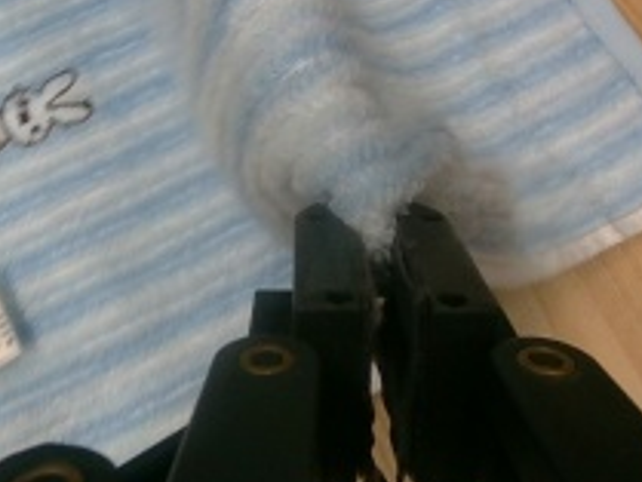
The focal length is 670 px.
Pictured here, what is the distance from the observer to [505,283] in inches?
8.58

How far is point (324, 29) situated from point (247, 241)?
74 millimetres

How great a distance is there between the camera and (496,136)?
23.0cm

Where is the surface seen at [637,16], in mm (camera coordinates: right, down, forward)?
(117, -83, 249)

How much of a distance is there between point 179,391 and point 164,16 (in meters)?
0.124

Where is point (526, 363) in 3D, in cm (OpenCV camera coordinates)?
(2.2, 1.3, 7.3)

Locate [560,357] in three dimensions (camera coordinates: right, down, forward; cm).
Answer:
(2.6, 1.3, 7.4)

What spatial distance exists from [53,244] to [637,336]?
188 millimetres

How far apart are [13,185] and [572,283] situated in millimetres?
183

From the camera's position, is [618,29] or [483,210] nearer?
[483,210]

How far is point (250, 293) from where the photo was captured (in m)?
0.206

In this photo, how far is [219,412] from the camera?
6.4cm

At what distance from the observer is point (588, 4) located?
24.7cm

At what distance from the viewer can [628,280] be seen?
0.733 ft

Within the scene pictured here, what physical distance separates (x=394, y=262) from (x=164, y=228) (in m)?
0.128

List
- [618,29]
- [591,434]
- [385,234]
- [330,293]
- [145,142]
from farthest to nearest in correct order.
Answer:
1. [618,29]
2. [145,142]
3. [385,234]
4. [330,293]
5. [591,434]

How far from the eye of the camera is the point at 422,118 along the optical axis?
0.750 ft

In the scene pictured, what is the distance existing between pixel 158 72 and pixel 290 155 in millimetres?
93

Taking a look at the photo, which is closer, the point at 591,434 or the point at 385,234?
the point at 591,434

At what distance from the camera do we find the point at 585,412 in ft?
0.213

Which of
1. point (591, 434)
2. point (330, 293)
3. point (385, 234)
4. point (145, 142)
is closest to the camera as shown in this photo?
point (591, 434)

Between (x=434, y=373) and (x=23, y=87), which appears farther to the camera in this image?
(x=23, y=87)

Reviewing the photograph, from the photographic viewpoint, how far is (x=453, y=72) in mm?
234
